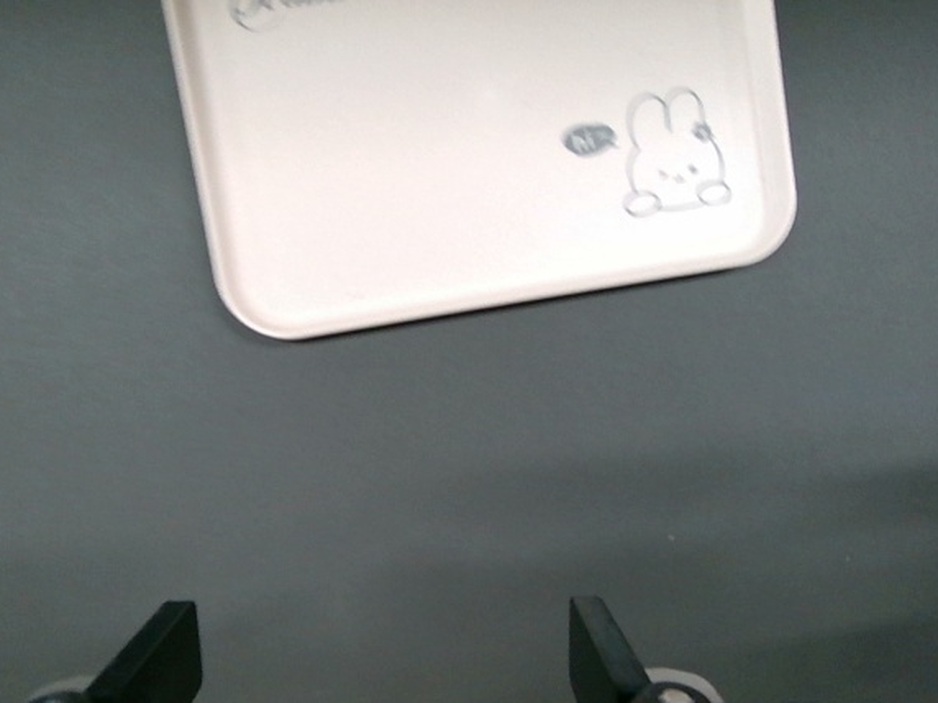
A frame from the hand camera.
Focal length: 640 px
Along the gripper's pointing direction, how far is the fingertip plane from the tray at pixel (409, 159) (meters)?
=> 0.184
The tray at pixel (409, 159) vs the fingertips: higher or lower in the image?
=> higher
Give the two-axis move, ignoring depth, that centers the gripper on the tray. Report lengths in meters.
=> right by 0.001, up by 0.173
